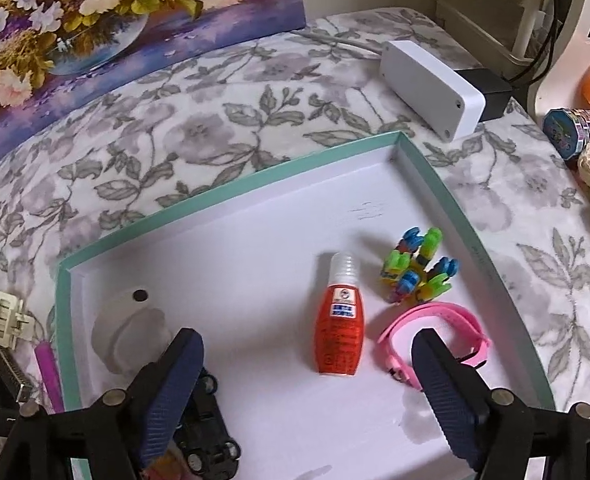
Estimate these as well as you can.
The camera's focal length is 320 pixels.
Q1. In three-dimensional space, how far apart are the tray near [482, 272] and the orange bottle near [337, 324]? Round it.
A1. 0.10 meters

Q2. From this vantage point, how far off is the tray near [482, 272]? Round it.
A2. 0.18 meters

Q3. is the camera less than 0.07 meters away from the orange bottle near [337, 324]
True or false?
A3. false

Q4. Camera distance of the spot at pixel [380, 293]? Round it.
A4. 0.19 meters

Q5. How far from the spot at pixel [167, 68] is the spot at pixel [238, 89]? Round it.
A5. 0.15 meters

